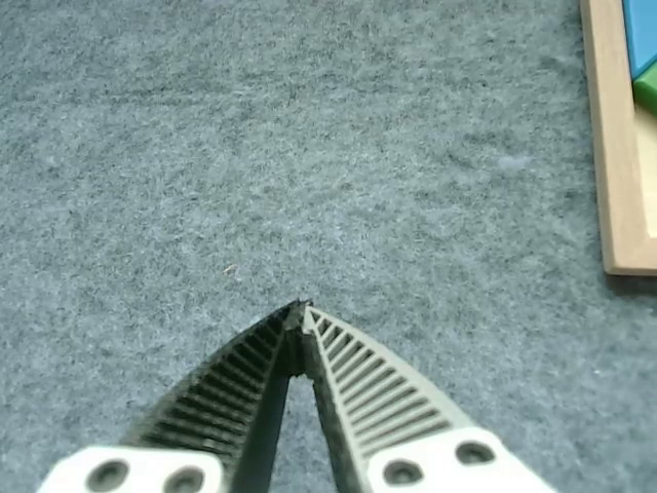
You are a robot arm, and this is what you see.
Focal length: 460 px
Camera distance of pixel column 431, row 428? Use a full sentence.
Measured from the camera, pixel column 431, row 428 is 8 cm away.
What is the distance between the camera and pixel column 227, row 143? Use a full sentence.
The distance from the camera to pixel column 227, row 143 comes out to 18 cm.
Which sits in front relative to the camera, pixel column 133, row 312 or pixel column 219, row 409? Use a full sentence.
Pixel column 133, row 312 and pixel column 219, row 409 differ in depth, and the closer of them is pixel column 219, row 409.
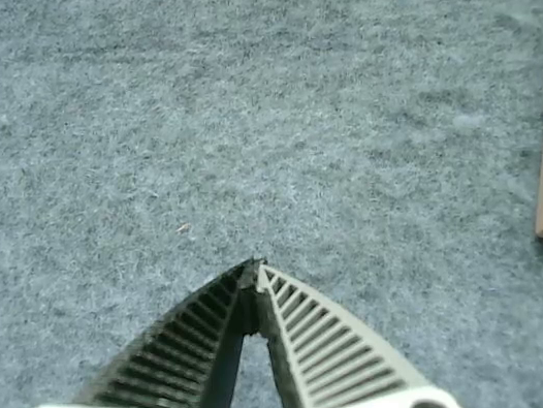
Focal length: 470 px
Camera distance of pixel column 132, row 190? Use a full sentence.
Measured from the camera, pixel column 132, row 190 is 18 cm away.
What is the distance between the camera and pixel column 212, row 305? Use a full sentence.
The distance from the camera to pixel column 212, row 305 comes out to 11 cm.
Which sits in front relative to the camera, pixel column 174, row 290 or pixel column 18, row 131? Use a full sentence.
Pixel column 174, row 290 and pixel column 18, row 131 differ in depth, and the closer of them is pixel column 174, row 290.
